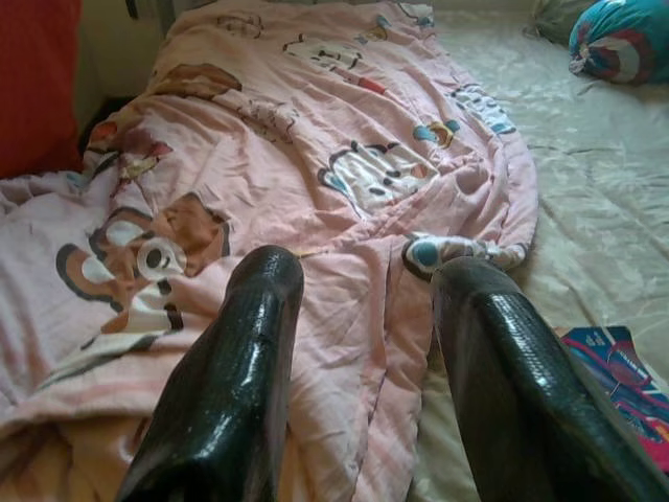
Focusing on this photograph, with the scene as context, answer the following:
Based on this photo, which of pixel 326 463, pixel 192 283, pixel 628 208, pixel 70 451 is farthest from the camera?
pixel 628 208

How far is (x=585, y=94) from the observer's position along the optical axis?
95.4 cm

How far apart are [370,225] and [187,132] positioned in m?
0.365

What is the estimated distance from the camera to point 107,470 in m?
0.262

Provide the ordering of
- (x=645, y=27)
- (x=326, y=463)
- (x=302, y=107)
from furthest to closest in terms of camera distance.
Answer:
(x=645, y=27), (x=302, y=107), (x=326, y=463)

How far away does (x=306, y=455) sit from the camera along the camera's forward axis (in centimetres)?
31.6

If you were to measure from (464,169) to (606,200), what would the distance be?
273 millimetres

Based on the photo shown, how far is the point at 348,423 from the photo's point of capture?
0.338 m

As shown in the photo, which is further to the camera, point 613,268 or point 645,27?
point 645,27

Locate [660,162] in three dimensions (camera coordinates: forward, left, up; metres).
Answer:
(0.764, -0.604, 0.163)

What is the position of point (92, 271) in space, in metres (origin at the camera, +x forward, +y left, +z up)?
(0.436, 0.251, -0.022)

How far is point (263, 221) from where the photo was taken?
21.15 inches

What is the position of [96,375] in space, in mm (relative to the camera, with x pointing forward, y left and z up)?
(281, 159, -84)

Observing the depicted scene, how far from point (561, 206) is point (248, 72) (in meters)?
0.648

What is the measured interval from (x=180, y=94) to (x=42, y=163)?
11.36 inches

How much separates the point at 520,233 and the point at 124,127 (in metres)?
0.661

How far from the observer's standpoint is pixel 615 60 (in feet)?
3.143

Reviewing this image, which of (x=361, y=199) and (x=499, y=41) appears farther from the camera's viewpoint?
(x=499, y=41)

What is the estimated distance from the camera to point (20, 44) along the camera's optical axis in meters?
0.470

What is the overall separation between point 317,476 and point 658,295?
485 millimetres

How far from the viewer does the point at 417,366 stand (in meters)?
0.392

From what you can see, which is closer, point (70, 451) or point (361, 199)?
point (70, 451)

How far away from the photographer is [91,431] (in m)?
0.268
